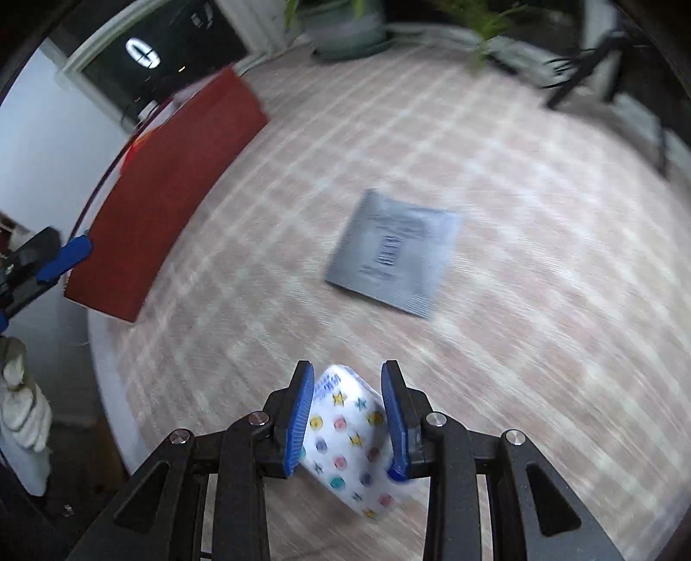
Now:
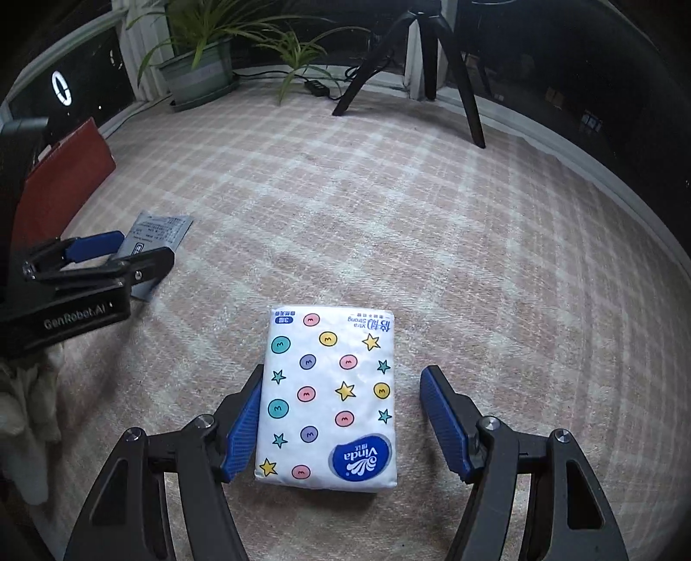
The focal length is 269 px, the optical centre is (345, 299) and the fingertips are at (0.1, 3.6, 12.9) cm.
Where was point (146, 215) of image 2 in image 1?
[380, 196]
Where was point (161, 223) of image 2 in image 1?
[419, 216]
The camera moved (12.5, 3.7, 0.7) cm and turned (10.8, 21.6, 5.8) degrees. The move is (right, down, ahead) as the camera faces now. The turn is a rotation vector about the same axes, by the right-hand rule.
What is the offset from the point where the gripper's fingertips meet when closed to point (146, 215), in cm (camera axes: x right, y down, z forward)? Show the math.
Same point in image 1: (380, 196)
Lens distortion: too large to triangulate
Estimated depth ≈ 17.3 cm
Right of the camera ≈ -17.0 cm
Down from the camera ≈ -7.1 cm
From the fingertips = (right, down, depth) − fingertips = (-17.0, -7.1, 17.3) − (0.1, 3.6, 12.9) = (-17.1, -10.7, 4.4) cm
Between the fingers? no
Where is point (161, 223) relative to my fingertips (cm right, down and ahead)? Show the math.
Same point in image 1: (419, 216)
Lens distortion: too large to triangulate
Estimated depth ≈ 16.9 cm
Right of the camera ≈ -14.5 cm
Down from the camera ≈ -6.0 cm
From the fingertips = (right, down, depth) − fingertips = (-14.5, -6.0, 16.9) − (0.1, 3.6, 12.9) = (-14.6, -9.6, 4.0) cm
Between the fingers? no
